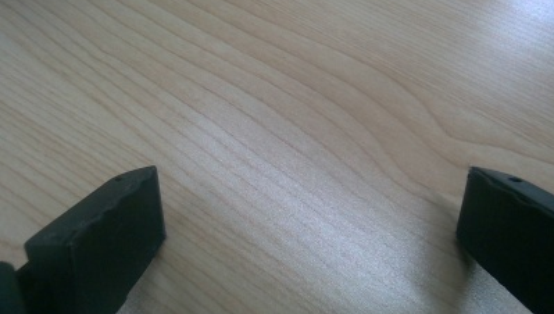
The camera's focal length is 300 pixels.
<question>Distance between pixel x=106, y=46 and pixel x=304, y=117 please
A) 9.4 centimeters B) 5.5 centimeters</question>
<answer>A)</answer>
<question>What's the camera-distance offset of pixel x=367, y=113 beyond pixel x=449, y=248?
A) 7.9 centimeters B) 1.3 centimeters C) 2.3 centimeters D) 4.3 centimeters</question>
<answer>C)</answer>
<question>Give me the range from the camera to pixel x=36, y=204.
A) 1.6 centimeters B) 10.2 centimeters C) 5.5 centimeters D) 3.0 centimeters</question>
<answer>B)</answer>
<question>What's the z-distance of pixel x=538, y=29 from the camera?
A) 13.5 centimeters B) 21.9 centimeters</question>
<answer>A)</answer>
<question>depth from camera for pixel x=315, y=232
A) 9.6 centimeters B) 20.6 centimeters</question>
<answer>A)</answer>
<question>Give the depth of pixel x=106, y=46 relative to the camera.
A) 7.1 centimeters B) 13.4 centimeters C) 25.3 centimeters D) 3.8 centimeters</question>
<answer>B)</answer>
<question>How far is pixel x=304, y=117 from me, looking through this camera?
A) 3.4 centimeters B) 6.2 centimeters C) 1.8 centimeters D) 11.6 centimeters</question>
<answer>D)</answer>
